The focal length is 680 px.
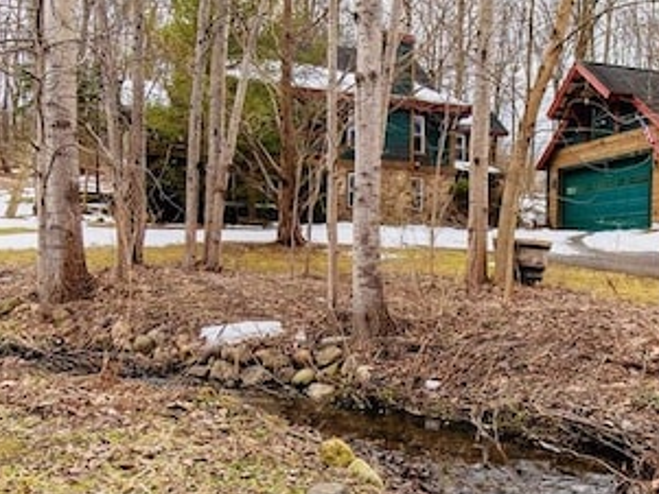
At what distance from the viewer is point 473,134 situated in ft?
29.8

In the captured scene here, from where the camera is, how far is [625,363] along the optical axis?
18.7ft

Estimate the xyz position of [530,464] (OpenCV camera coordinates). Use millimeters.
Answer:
(1361, 1466, 4402)

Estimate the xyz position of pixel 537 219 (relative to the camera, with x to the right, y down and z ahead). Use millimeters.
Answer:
(7853, -994, 24956)

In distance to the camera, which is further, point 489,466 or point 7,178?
point 7,178

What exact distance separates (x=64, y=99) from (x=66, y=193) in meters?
0.99

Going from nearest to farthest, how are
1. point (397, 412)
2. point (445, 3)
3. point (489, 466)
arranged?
point (489, 466) < point (397, 412) < point (445, 3)

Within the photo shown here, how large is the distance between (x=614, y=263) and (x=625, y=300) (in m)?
5.56

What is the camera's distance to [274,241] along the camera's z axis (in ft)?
57.1

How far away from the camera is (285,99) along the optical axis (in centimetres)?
1363

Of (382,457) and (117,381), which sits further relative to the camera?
(117,381)

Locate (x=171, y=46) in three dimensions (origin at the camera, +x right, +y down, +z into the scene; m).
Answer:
(-3.33, -4.27, 14.94)

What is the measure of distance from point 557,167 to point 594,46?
695 cm

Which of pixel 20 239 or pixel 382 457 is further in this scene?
pixel 20 239

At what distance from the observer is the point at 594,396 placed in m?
5.26

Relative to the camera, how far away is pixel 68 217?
7.66m

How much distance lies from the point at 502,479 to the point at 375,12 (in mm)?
4156

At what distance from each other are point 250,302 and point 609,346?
4187mm

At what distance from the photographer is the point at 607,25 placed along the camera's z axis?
23.7 metres

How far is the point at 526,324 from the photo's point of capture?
6.96 meters

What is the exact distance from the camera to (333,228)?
25.4ft

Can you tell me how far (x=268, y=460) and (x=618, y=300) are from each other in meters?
6.41

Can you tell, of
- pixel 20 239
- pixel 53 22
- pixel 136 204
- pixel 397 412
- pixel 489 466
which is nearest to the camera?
pixel 489 466
